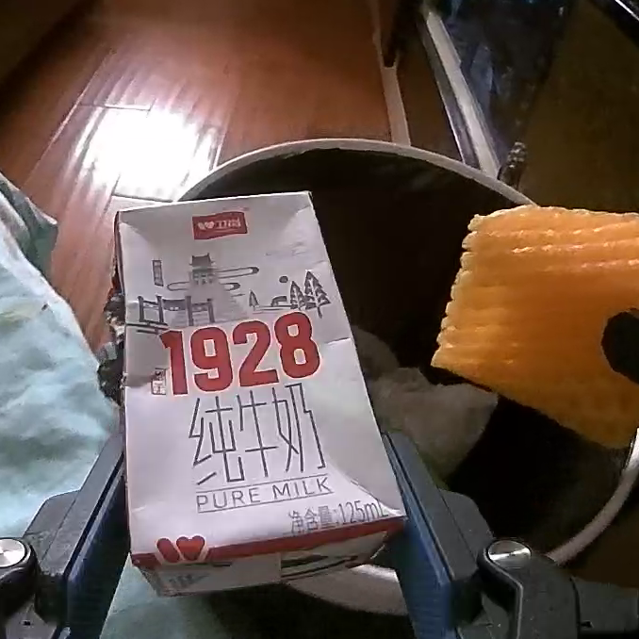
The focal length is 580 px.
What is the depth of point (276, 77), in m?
1.333
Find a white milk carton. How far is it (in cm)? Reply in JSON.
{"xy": [259, 475], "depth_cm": 9.6}
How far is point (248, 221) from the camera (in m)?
0.132
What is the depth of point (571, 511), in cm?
17.8
